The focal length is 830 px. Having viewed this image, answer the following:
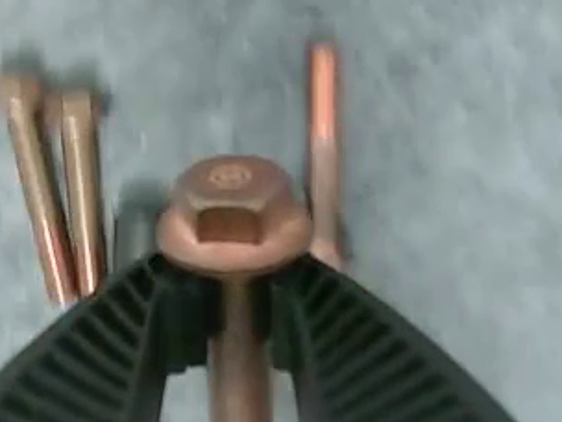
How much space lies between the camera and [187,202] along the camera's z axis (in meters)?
0.127

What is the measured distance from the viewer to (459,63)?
255 mm

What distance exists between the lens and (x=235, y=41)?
25.8cm

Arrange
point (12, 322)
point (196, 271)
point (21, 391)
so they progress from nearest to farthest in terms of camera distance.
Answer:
point (21, 391)
point (196, 271)
point (12, 322)

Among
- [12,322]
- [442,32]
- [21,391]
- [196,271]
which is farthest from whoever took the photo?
[12,322]

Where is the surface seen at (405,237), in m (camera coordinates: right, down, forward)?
(0.039, 0.008, 0.265)

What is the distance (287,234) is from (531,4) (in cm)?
15.9

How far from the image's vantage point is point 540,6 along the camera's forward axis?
251 millimetres

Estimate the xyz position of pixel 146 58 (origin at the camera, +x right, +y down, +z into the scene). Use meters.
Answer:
(-0.042, -0.048, 0.260)

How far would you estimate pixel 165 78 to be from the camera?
0.856ft

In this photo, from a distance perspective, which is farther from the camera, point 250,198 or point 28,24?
point 28,24

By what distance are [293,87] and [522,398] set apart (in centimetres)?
12.1

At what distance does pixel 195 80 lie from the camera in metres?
0.260

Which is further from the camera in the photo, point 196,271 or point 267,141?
point 267,141

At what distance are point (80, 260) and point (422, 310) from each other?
0.109 m

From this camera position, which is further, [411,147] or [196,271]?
[411,147]

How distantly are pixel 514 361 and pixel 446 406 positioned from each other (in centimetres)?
18.4

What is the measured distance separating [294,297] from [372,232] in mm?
149

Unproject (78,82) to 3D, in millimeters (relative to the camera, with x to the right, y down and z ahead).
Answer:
(-64, -41, 263)

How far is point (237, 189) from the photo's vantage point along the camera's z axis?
129 mm

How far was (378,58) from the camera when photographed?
0.840ft

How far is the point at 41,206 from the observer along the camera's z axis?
10.26 inches
